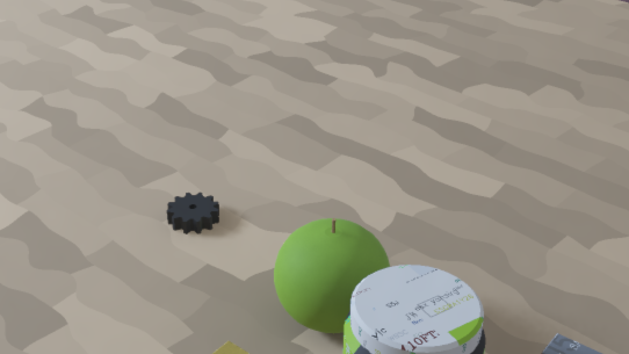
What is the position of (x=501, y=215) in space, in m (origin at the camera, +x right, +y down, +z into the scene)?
(0.152, 0.031, 0.738)

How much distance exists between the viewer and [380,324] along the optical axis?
45.3cm

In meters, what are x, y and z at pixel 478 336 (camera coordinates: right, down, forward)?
(0.083, 0.080, 0.457)

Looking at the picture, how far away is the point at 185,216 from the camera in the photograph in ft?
2.322

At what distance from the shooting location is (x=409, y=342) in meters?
0.442

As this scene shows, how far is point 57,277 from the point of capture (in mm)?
659

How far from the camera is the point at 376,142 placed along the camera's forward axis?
834 millimetres

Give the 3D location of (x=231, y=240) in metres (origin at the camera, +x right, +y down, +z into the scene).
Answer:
(-0.066, 0.051, 0.702)

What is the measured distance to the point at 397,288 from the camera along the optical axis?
1.563ft

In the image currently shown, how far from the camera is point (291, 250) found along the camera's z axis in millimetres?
590

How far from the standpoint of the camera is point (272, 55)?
3.255 ft

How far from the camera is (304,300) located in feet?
1.895
